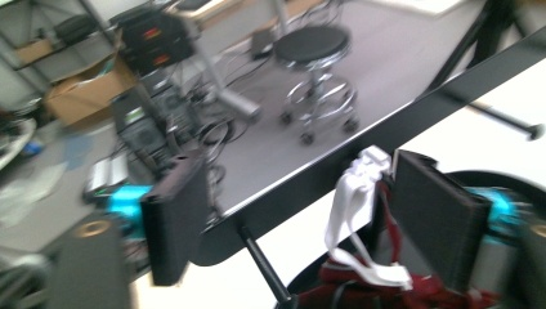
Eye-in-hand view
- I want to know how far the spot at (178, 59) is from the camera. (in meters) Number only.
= 2.605
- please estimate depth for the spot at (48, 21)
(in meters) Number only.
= 2.400
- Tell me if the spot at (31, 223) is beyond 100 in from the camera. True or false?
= false
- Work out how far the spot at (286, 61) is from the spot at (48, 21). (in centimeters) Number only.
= 250.6
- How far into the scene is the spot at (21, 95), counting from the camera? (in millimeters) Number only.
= 2366
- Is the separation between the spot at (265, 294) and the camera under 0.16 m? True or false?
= false
